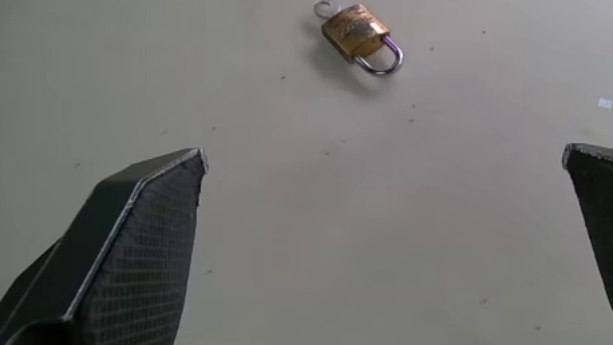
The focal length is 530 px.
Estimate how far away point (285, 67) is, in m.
0.252
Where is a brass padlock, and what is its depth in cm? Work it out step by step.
Position in the image: (352, 30)
Endpoints: (339, 53), (375, 17)
Size in the image = sqrt((375 - 339)^2 + (53 - 17)^2) = 51 px
True size: about 2.4 cm
Distance = focal length * true size / size in the image = 530 * 2.4 / 51 = 24.9 cm
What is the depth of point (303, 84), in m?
0.245
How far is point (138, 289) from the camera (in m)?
0.069
